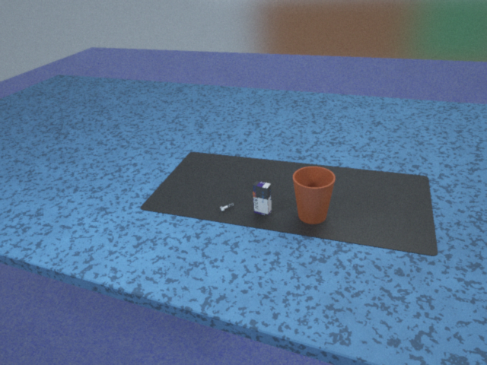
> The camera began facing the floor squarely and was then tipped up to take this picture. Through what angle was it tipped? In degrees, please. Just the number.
58
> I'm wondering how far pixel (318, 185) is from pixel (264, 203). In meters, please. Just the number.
0.11
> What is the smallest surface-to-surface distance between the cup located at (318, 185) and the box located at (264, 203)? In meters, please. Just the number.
0.04
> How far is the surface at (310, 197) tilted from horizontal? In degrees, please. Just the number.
82
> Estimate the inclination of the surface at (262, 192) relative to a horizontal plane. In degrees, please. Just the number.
89
